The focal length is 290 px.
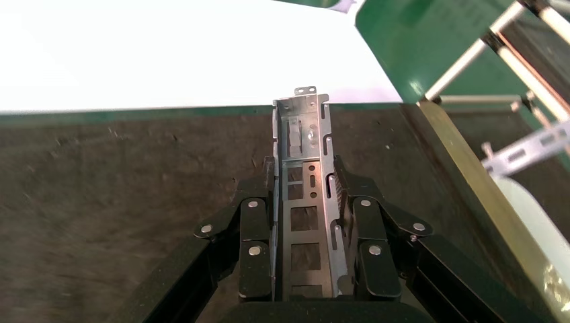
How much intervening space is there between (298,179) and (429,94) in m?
1.13

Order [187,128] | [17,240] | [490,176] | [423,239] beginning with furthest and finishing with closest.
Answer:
[490,176], [187,128], [17,240], [423,239]

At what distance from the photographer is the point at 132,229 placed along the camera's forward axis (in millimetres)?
194

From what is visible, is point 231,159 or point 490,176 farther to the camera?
point 490,176

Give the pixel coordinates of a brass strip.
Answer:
(480, 198)

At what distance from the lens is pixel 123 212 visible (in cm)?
19.6

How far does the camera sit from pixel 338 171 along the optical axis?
0.493ft

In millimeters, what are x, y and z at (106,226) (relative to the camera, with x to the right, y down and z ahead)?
(-117, 40, 189)

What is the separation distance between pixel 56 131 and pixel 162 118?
0.07m

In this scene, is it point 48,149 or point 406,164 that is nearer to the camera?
point 48,149

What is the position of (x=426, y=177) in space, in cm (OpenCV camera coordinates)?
(15.0, 1.4, 31.1)

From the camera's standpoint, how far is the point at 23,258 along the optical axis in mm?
168

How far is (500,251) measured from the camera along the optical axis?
0.29m

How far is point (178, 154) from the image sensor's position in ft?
0.75

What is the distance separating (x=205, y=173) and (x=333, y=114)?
15.1cm

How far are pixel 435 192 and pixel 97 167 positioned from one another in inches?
12.08

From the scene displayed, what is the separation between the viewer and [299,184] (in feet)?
0.56

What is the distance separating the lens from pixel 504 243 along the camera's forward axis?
0.30 metres

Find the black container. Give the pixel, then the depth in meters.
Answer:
(121, 194), 0.201 meters
